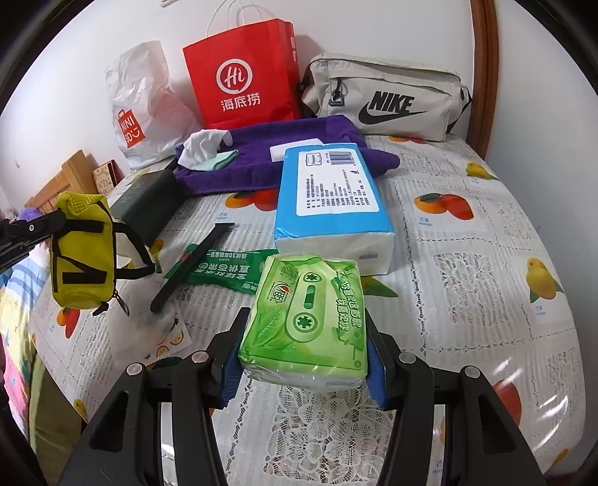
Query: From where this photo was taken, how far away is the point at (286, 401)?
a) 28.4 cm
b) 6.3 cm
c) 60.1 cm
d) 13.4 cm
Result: d
